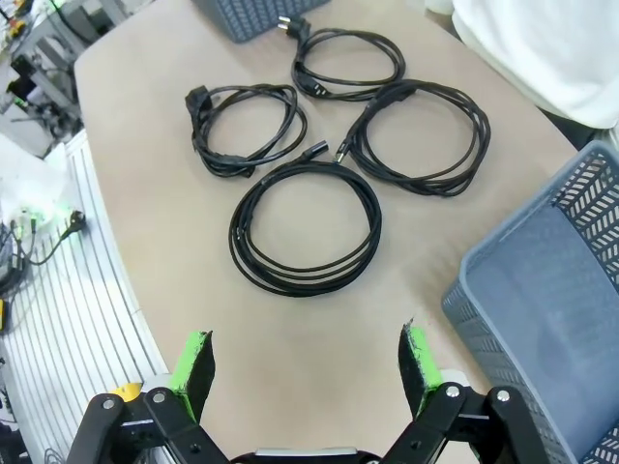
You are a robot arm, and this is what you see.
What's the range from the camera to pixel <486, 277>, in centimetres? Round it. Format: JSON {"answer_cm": 34}
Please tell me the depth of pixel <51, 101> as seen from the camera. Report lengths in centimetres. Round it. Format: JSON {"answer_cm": 164}
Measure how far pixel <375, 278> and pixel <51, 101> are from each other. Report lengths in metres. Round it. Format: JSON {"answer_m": 2.30}
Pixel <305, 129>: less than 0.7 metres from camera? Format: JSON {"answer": true}
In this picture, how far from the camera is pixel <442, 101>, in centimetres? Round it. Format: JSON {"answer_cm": 42}
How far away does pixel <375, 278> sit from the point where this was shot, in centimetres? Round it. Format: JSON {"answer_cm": 37}
